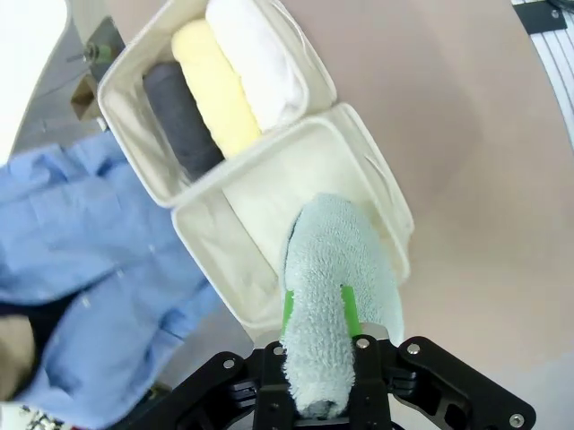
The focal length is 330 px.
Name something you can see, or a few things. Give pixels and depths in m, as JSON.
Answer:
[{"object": "towel", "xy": [338, 255], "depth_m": 0.162}]

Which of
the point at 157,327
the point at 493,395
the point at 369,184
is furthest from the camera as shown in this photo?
the point at 157,327

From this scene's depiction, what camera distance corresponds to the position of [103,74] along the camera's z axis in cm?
117.0

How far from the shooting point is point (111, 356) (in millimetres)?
460

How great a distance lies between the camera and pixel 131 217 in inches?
21.45

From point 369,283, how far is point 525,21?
0.446m

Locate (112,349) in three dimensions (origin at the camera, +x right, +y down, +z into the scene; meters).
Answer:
(-0.293, 0.222, 0.466)

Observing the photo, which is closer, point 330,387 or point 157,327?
point 330,387

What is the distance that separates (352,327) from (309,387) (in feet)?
0.114

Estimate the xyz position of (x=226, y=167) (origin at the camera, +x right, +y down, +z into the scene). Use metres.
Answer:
(-0.072, -0.063, 0.388)

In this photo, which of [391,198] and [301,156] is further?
[301,156]

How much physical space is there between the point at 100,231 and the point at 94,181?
0.098m

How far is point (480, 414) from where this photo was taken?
0.065 meters

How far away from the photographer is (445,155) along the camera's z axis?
42.0 centimetres

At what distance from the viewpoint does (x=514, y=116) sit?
1.177 ft

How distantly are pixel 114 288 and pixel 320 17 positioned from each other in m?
0.534

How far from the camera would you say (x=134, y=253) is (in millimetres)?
531

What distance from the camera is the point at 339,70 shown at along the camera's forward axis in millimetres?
427
